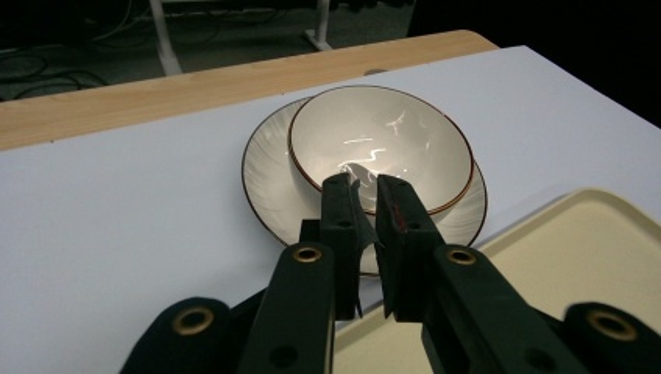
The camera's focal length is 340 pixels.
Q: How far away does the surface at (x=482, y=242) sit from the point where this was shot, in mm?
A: 257
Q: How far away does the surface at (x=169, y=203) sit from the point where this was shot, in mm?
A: 247
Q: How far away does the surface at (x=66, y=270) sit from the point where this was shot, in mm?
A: 206
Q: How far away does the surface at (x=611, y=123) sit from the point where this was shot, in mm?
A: 393
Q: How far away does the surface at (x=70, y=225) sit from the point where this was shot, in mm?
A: 225
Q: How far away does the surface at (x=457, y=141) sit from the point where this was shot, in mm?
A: 224
